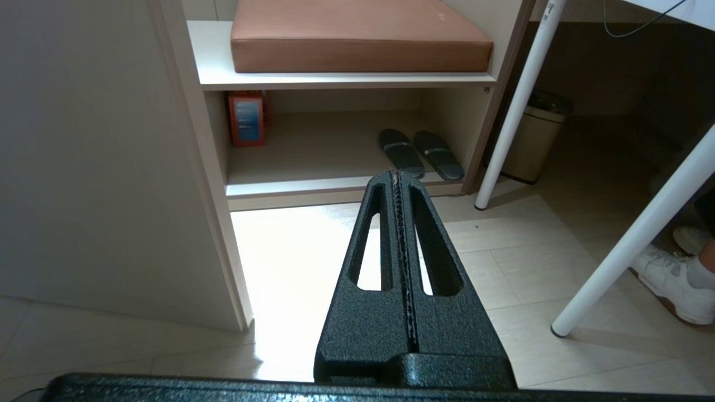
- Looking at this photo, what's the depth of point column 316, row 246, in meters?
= 1.057
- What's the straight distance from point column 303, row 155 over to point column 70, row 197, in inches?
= 29.0
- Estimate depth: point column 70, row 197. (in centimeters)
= 60.5
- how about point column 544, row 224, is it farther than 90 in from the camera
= No
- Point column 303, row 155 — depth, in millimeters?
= 1261
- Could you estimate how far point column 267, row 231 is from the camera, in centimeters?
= 108.2
